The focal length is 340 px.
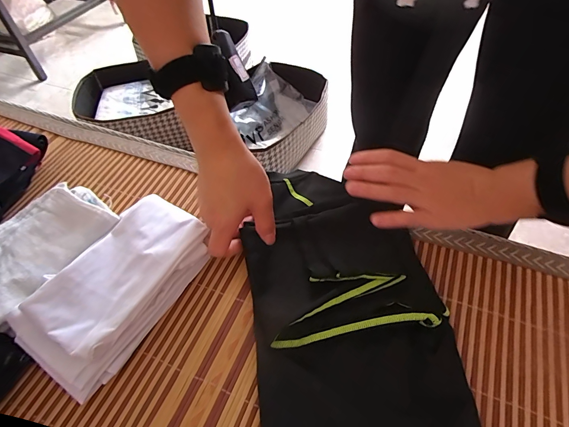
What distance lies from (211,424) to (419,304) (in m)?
0.204

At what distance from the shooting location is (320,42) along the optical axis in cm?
238.6

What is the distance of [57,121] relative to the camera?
519mm

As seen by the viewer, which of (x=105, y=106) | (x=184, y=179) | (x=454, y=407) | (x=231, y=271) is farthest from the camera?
(x=105, y=106)

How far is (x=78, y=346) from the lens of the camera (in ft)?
0.901

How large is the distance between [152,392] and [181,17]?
30.5cm

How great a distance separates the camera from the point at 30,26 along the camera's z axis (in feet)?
5.735

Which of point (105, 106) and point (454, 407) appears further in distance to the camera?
point (105, 106)

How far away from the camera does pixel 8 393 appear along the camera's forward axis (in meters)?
0.284

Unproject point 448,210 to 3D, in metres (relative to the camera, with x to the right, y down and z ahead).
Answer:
(0.157, -0.002, 0.324)

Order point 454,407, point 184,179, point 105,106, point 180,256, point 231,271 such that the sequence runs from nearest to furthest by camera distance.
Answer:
point 454,407
point 180,256
point 231,271
point 184,179
point 105,106

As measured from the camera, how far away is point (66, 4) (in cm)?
198.1

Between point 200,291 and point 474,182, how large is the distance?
0.288 meters

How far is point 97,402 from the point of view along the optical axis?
0.920 ft

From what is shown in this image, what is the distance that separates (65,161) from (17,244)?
0.562 ft

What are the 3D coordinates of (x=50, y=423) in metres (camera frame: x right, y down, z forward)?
(-0.193, 0.173, 0.272)

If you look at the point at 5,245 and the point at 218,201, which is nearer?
the point at 218,201

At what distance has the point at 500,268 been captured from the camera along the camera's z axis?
0.341m

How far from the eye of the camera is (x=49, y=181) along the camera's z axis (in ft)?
1.460

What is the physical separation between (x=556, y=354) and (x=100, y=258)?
1.377ft

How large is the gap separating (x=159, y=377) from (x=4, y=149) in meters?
0.315

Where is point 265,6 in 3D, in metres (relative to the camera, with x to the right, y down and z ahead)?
(-0.125, -1.379, 2.249)

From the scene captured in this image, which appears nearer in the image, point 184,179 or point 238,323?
point 238,323
